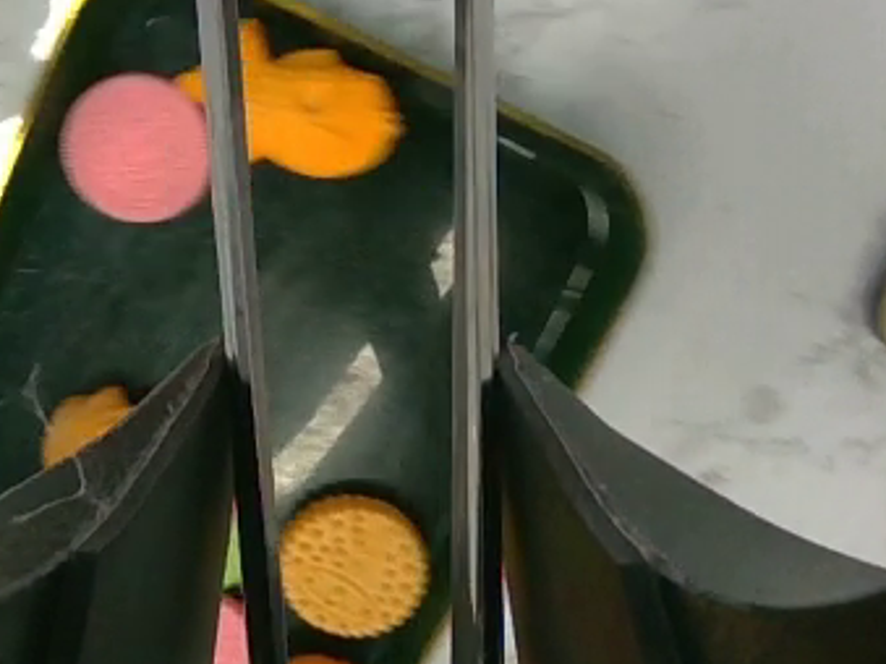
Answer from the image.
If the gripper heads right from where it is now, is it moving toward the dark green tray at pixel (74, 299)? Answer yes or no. No.
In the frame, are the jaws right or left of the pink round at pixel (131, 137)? right
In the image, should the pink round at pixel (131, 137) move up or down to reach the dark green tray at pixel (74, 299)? down
